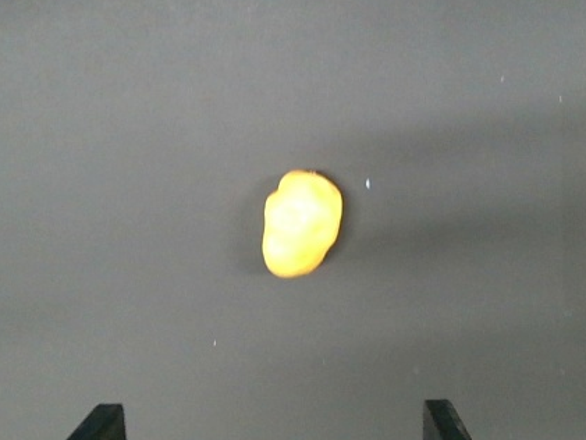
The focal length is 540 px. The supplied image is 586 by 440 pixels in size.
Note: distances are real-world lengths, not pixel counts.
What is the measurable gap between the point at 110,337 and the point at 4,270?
0.12 metres

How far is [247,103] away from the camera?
0.47 meters

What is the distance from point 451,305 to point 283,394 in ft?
0.64

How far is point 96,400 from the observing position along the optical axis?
567 mm

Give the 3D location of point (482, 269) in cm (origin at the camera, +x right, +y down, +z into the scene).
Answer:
(18.0, 4.7, 50.4)

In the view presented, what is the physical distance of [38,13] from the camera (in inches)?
18.02

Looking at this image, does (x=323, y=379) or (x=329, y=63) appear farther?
(x=323, y=379)

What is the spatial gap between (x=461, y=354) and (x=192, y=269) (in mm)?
279

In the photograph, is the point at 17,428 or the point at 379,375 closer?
the point at 379,375

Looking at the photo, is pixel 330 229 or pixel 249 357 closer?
pixel 330 229

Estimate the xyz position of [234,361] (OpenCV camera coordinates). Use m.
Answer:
(-0.059, 0.144, 0.546)

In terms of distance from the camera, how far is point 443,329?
20.64 inches

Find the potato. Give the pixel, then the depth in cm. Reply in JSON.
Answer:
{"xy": [301, 224], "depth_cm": 44.4}

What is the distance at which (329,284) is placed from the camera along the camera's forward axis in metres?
0.52

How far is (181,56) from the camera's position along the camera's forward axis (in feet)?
1.51

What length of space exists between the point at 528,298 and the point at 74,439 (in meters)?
0.47

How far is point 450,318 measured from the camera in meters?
0.52

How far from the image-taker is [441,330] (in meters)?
0.53
